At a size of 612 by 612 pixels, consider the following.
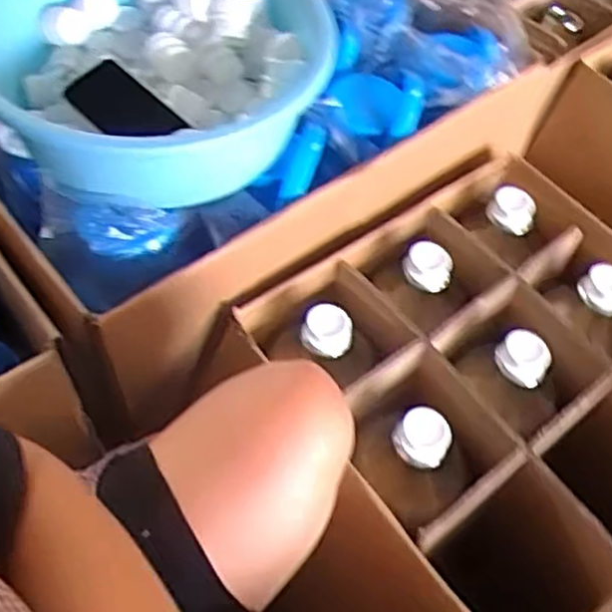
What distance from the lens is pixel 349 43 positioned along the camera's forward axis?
3.299 ft

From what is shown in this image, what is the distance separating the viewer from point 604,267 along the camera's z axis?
0.821 m

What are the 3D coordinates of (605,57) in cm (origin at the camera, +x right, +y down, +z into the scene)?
(47.1, -39.1, 113.1)

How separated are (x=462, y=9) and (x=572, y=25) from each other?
11.72 inches

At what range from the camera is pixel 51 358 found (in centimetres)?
66.5

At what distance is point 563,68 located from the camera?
1095 millimetres

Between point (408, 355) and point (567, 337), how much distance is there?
0.185 metres

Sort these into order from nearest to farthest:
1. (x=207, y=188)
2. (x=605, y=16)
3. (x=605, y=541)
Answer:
1. (x=605, y=541)
2. (x=207, y=188)
3. (x=605, y=16)

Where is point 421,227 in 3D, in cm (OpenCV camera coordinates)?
(14.1, -9.6, 89.7)

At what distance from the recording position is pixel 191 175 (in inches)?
27.50

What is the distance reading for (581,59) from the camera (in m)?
1.109

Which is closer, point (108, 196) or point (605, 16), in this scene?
point (108, 196)

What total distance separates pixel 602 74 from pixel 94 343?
2.932ft

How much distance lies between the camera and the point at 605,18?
1206 mm

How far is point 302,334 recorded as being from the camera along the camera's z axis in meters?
0.770

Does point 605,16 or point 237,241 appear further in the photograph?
point 605,16

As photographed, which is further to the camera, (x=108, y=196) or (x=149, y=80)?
(x=149, y=80)

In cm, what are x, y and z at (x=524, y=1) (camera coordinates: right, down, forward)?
(36.4, -50.7, 119.5)

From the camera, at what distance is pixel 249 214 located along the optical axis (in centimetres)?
76.8

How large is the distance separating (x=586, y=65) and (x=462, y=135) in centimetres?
33.8

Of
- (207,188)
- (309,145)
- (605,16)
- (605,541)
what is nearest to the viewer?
(605,541)

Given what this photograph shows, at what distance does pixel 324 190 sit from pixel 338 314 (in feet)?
0.450

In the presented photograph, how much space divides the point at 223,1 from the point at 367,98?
0.228m
